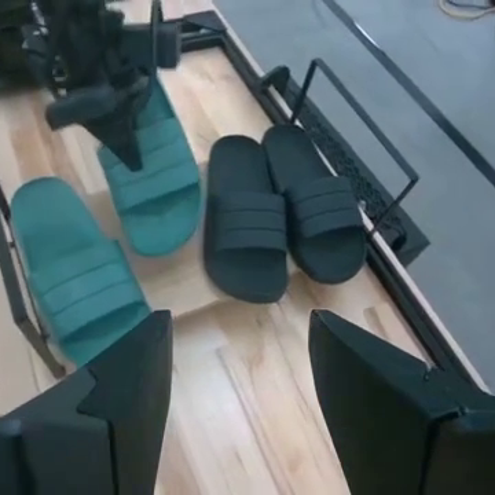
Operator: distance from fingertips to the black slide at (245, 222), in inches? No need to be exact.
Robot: 16
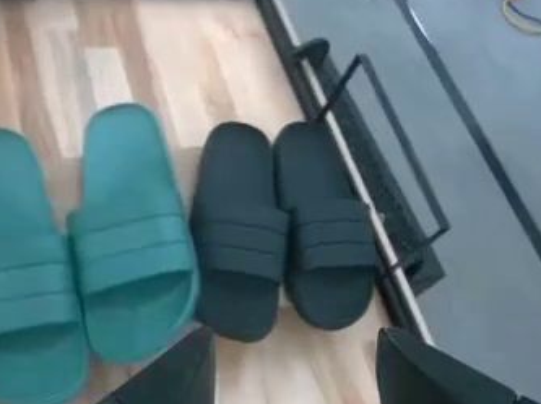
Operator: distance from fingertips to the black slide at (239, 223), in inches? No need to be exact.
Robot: 15
